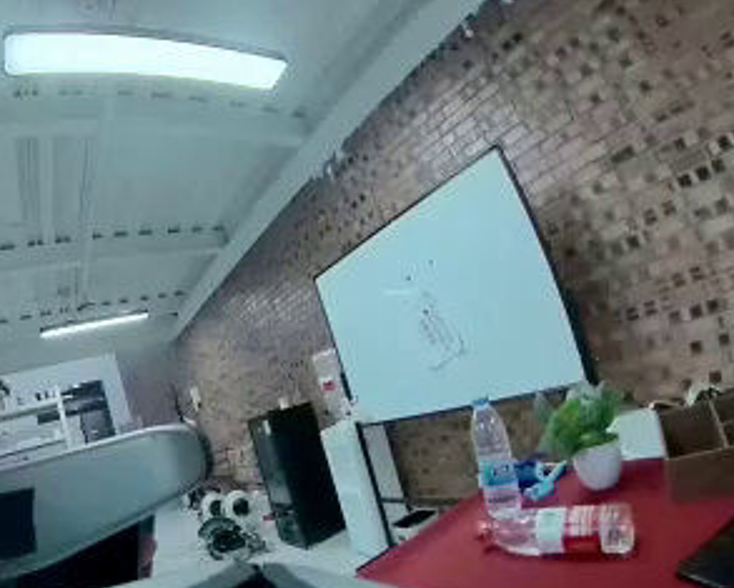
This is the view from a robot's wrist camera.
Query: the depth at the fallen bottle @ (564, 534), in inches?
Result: It's roughly 17.8 in from the lens.
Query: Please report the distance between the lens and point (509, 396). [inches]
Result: That's 59.5 in.
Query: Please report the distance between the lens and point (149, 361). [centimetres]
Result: 471.4 cm or so.
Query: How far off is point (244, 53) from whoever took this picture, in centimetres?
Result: I'd estimate 154.7 cm.
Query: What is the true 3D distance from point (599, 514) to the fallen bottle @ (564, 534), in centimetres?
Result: About 5.4 cm.
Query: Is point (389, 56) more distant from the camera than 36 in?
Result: Yes
